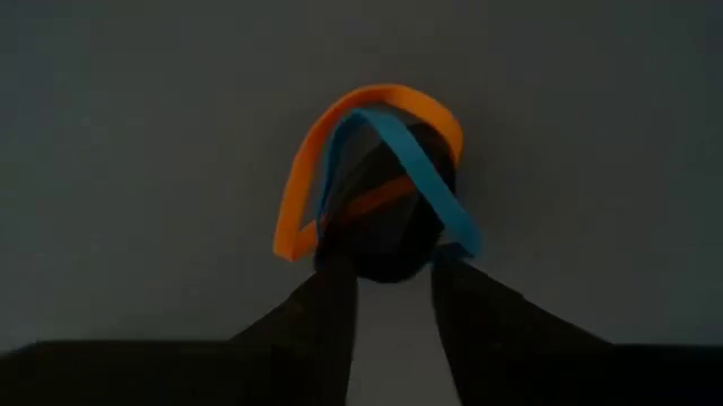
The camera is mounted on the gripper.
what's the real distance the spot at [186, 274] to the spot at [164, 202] Around 2.9 cm
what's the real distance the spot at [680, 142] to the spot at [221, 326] Around 16.9 cm
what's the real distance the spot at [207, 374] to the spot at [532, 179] Around 10.9 cm
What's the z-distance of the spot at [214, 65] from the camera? Around 11.2 cm
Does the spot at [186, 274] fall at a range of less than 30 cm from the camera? Yes
